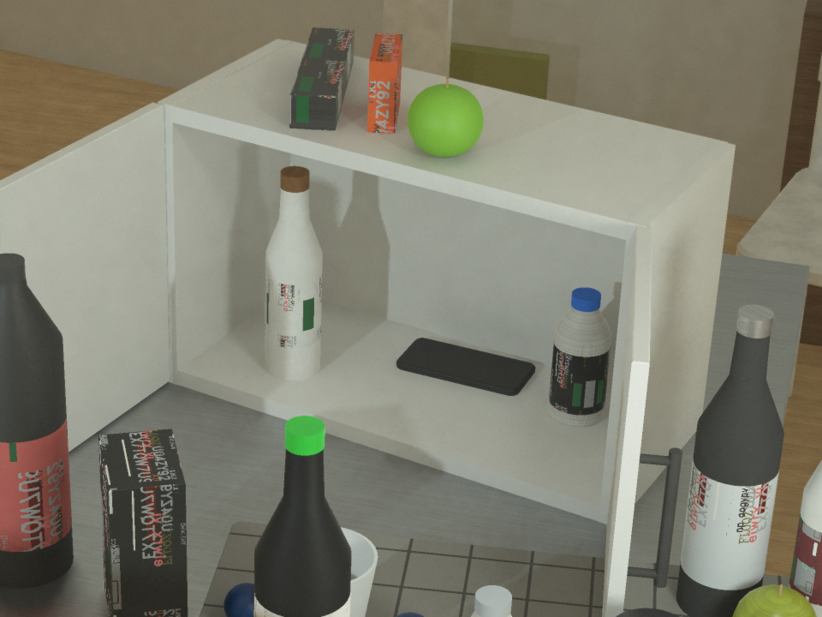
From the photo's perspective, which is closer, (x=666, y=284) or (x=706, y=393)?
(x=666, y=284)

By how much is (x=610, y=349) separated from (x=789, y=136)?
1.800 metres

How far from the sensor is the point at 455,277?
7.176 feet

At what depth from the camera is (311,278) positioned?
207.4 cm

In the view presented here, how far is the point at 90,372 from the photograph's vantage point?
200.3 cm

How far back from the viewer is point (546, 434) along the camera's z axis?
204.3 centimetres

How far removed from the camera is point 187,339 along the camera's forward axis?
213.5 cm

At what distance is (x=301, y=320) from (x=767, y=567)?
1388mm

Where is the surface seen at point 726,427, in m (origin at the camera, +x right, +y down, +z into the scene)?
(0.273, 0.103, 1.709)

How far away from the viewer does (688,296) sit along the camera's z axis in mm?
1948

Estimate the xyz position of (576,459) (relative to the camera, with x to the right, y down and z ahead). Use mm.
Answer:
(168, 153, 2002)

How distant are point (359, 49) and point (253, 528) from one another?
2929 millimetres

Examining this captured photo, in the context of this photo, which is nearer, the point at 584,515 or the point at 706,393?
the point at 584,515

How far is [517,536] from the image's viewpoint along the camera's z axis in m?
1.908

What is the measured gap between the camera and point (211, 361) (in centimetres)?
215.4

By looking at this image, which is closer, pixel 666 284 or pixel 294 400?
pixel 666 284

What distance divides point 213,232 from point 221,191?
45 millimetres
